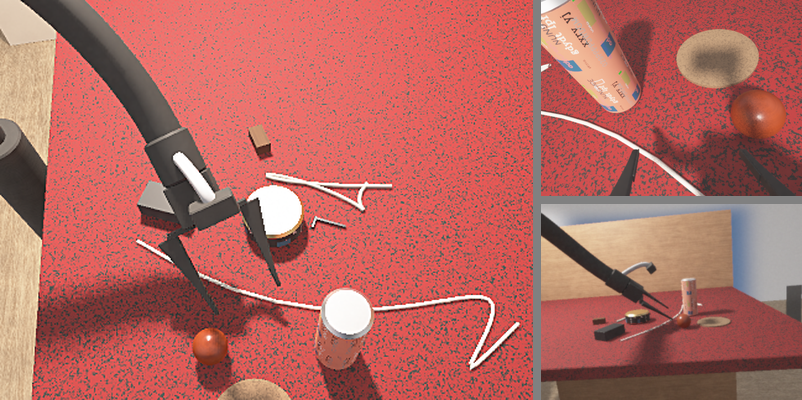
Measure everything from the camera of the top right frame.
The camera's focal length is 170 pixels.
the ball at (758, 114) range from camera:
13.9 cm
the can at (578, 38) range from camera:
11.9 cm
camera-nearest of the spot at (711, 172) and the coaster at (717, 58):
the spot at (711, 172)
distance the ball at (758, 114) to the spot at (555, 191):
20.3 cm
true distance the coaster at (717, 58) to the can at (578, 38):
16.3 cm
